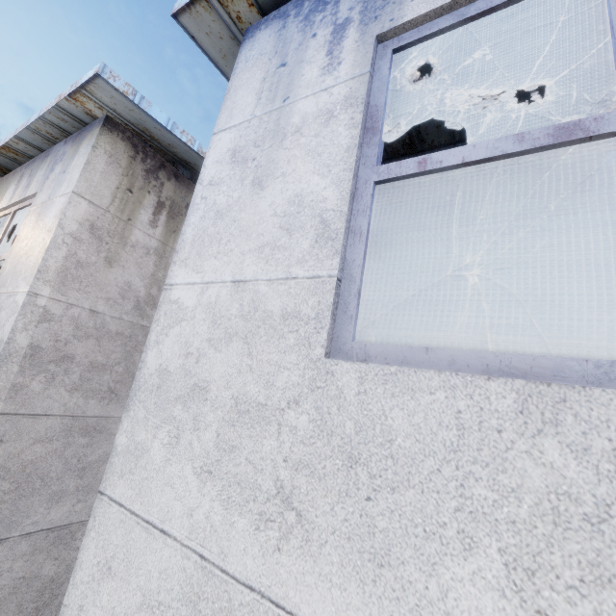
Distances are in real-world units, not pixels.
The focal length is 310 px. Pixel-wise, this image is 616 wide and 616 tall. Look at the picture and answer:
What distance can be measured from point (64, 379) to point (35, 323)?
78 cm

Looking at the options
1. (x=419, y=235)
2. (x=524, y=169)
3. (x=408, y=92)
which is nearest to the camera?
(x=408, y=92)

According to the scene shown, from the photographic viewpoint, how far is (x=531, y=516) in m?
0.92

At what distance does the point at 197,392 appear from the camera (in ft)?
5.75

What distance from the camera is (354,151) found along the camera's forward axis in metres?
1.75

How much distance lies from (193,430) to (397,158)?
4449 millimetres

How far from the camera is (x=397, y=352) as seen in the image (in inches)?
52.4

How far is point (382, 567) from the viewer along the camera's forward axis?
1.06m

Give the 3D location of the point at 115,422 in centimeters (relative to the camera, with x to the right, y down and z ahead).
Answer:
(-278, 165, 446)

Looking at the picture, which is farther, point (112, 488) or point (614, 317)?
point (614, 317)

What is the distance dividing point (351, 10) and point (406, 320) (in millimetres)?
6394

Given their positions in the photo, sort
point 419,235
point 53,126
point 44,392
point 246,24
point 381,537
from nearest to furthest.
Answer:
point 381,537
point 246,24
point 44,392
point 53,126
point 419,235

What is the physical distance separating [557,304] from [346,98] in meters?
10.6

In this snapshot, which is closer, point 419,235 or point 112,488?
point 112,488

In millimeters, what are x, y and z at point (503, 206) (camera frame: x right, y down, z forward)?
(3406, -1766, 5355)

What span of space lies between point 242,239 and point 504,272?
865cm

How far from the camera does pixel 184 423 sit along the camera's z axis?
1728mm

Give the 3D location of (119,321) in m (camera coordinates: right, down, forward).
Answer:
(-2.75, 0.20, 4.50)

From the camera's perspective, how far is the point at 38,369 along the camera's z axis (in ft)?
12.1

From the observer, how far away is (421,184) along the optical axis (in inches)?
198

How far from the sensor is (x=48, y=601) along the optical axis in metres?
3.80

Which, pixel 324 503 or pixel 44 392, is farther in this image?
pixel 44 392

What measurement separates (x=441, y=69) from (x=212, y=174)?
263cm
